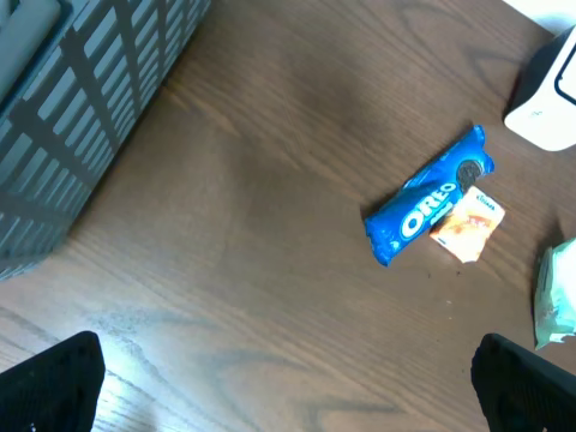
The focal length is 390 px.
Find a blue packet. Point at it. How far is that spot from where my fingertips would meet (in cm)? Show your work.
Where the fingertips would meet: pixel (281, 354), depth ≈ 9.5 cm
Blue packet: pixel (431, 192), depth ≈ 41.2 cm
Forward = object depth − fingertip depth = 41.2 − 9.5 = 31.7 cm
Right of the fingertips ≈ 15.5 cm
Down from the fingertips ≈ -6.0 cm
Distance = √(forward² + right² + down²) = √(31.7² + 15.5² + (-6.0)²) = 35.8 cm
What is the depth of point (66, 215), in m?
0.314
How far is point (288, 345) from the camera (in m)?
0.393
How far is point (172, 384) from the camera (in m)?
0.362
